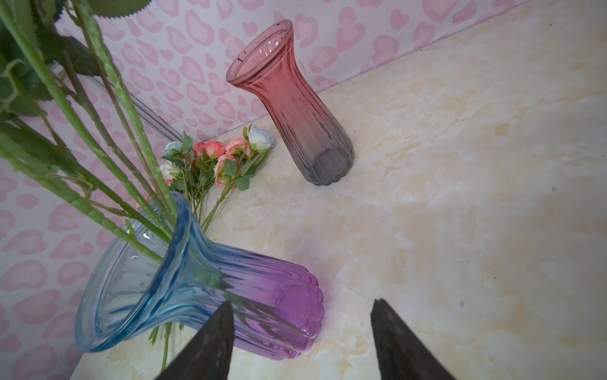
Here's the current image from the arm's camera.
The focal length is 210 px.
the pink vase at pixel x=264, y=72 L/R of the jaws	left
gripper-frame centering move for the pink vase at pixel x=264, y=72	left by 4 cm, then up by 9 cm
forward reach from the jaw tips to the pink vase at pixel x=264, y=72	20 cm
